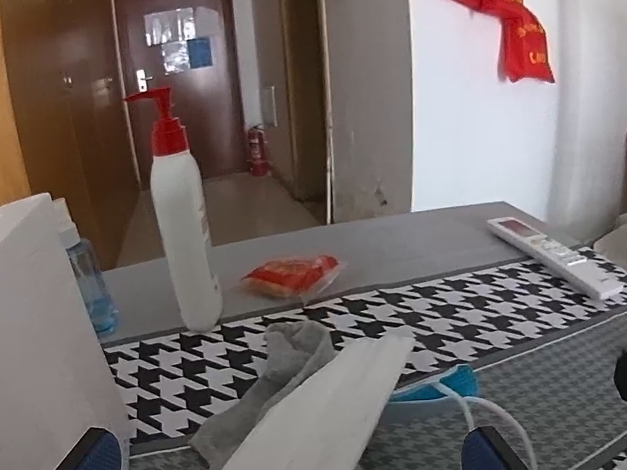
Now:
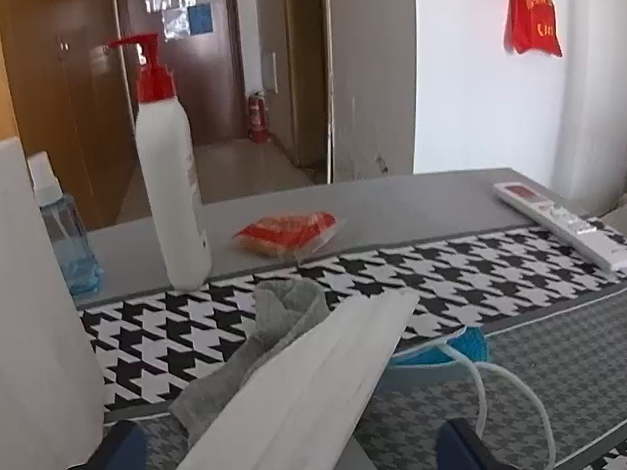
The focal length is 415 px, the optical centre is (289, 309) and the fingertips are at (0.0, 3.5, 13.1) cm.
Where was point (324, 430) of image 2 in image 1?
[334, 458]
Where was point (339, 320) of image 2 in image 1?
[344, 360]
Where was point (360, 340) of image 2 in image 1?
[364, 377]
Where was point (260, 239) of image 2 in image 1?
[267, 282]
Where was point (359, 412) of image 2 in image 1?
[365, 442]
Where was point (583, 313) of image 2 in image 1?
[572, 342]
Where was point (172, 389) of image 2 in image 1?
[190, 424]
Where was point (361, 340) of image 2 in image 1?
[365, 377]
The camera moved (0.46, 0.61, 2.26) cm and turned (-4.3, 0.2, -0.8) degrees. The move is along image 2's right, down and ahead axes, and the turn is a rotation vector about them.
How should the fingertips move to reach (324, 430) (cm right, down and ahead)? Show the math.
In image 1: (334, 458)
Lens distortion: small
Corrected for the turn = (334, 458) rotated by (4.3, -0.2, 0.8) degrees = (330, 424)
Disparity in x = 330 - 324 = 6 px, too small to triangulate
Depth ≈ 14.4 cm
Right of the camera ≈ 1.2 cm
Down from the camera ≈ 4.4 cm
Offset = (right, down, depth) - fingertips = (1.2, 4.4, 14.4) - (0.0, 3.5, 13.1) = (1.2, 0.9, 1.3) cm
If I closed now, would that point be between the fingertips? maybe
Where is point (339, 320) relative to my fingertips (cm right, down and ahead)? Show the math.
In image 1: (344, 360)
Lens distortion: small
Corrected for the turn = (344, 360) rotated by (4.3, -0.2, 0.8) degrees = (342, 329)
Disparity in y = 329 - 320 = 9 px, too small to triangulate
Depth ≈ 18.2 cm
Right of the camera = (x - centre x) * depth / focal length = (339 - 289) * 18.2 / 415 = 2.2 cm
Down from the camera = (y - centre y) * depth / focal length = (320 - 309) * 18.2 / 415 = 0.5 cm
Offset = (right, down, depth) - fingertips = (2.2, 0.5, 18.2) - (0.0, 3.5, 13.1) = (2.2, -3.0, 5.1) cm
If I closed now, would that point be between the fingertips? no
